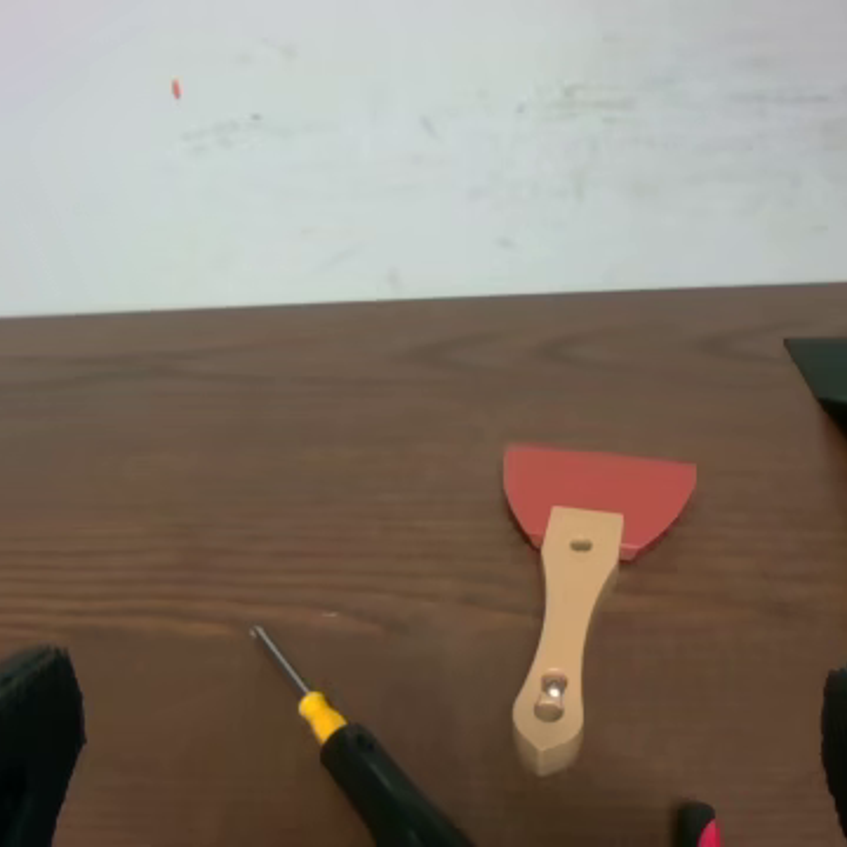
Operator: Relative to the screwdriver at column 370, row 775, is the orange-bladed scraper at column 596, row 502 farther from or closer to the camera?
Robot: farther
Operator: Moving right, would the gripper be retreating from the orange-bladed scraper at column 596, row 502? True or false?
Robot: false
Operator: In the image, to move the screwdriver at column 370, row 775 to the orange-bladed scraper at column 596, row 502, is the direction down or up?
Robot: up
Operator: Which side of the image would the orange-bladed scraper at column 596, row 502 move toward on its way to the screwdriver at column 370, row 775, the left or the right?
Robot: left
